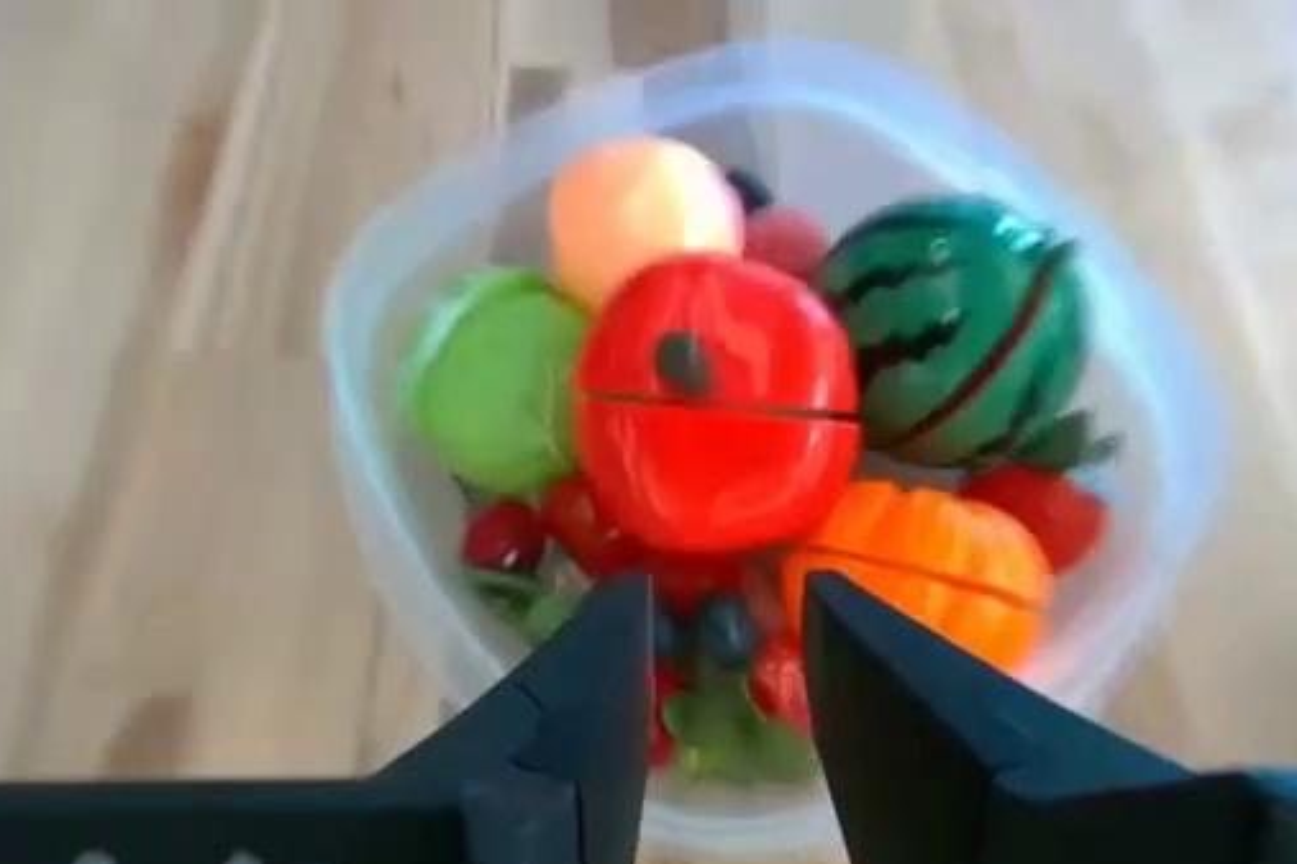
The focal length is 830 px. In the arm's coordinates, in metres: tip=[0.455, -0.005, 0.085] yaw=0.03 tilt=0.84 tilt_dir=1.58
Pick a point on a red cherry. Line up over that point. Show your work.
Red cherry: pixel (777, 667)
Spot straight below the gripper: (711, 695)
Error right in the picture ≈ 0.012 m
Error up in the picture ≈ 0.005 m
Picture right, in the arm's axes = (cos(yaw), sin(yaw)) = (cos(0.03), sin(0.03)) = (1.000, 0.030)
Picture up, in the arm's axes = (-sin(yaw), cos(yaw)) = (-0.030, 1.000)
Move = error right * picture right + error up * picture up = 0.012 * (1.000, 0.030) + 0.005 * (-0.030, 1.000) = (0.012, 0.005) m
New position = tip + move = (0.455, -0.005) + (0.012, 0.005) = (0.467, 0.000) m
Length of the move = sqrt(0.012^2 + 0.005^2) = 0.013 m
Already lined up (within 0.02 m)? 0.013 < 0.02, so yes
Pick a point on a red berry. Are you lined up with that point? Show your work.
Red berry: pixel (1062, 514)
Spot straight below the gripper: (711, 695)
Error right in the picture ≈ 0.065 m
Error up in the picture ≈ 0.030 m
Picture right, in the arm's axes = (cos(yaw), sin(yaw)) = (cos(0.03), sin(0.03)) = (1.000, 0.030)
Picture up, in the arm's axes = (-sin(yaw), cos(yaw)) = (-0.030, 1.000)
Move = error right * picture right + error up * picture up = 0.065 * (1.000, 0.030) + 0.030 * (-0.030, 1.000) = (0.064, 0.032) m
New position = tip + move = (0.455, -0.005) + (0.064, 0.032) = (0.519, 0.027) m
Length of the move = sqrt(0.064^2 + 0.032^2) = 0.072 m
Lined up (within 0.02 m)? 0.072 >= 0.02, so no
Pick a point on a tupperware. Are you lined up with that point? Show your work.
Tupperware: pixel (801, 111)
Spot straight below the gripper: (711, 695)
Error right in the picture ≈ 0.026 m
Error up in the picture ≈ 0.146 m
Picture right, in the arm's axes = (cos(yaw), sin(yaw)) = (cos(0.03), sin(0.03)) = (1.000, 0.030)
Picture up, in the arm's axes = (-sin(yaw), cos(yaw)) = (-0.030, 1.000)
Move = error right * picture right + error up * picture up = 0.026 * (1.000, 0.030) + 0.146 * (-0.030, 1.000) = (0.022, 0.147) m
New position = tip + move = (0.455, -0.005) + (0.022, 0.147) = (0.477, 0.142) m
Length of the move = sqrt(0.022^2 + 0.147^2) = 0.149 m
Lined up (within 0.02 m)? 0.149 >= 0.02, so no
